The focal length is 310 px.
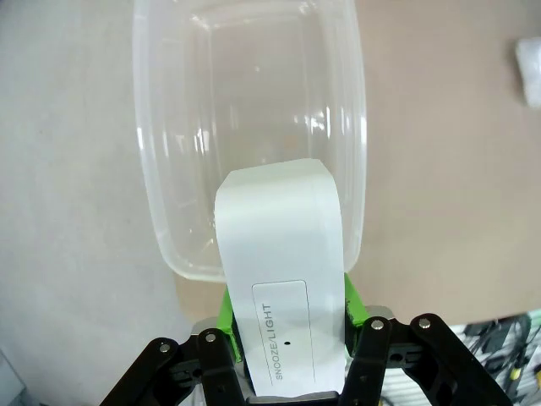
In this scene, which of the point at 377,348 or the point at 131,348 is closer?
the point at 377,348

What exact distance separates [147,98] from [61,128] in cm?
141.5

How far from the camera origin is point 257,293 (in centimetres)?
11.6

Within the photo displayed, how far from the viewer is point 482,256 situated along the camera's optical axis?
1.235ft

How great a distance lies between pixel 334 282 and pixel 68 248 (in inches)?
72.59

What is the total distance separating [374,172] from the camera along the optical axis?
0.362 m

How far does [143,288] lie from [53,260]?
68.0 centimetres

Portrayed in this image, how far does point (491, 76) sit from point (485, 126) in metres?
0.070

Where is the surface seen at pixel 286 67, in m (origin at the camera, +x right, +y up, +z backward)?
(0.021, 0.165, -0.340)

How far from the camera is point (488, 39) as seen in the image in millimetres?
288

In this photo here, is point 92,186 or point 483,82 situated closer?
point 483,82

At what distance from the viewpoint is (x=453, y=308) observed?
407mm

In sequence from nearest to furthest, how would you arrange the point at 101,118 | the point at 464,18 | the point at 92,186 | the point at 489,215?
the point at 464,18 → the point at 489,215 → the point at 101,118 → the point at 92,186

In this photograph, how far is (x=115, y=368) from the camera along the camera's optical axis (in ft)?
5.824

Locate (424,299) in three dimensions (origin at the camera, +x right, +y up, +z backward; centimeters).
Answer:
(23.4, -14.1, -40.6)

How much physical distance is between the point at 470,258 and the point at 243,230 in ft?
1.355

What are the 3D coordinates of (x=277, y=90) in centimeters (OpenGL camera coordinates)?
(1.0, 13.8, -34.9)

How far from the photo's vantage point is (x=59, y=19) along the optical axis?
110.2 cm

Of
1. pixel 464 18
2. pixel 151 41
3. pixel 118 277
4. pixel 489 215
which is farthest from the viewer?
pixel 118 277

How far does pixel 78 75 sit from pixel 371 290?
1514 millimetres

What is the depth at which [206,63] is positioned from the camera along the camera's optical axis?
346 mm

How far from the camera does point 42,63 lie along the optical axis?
1174mm
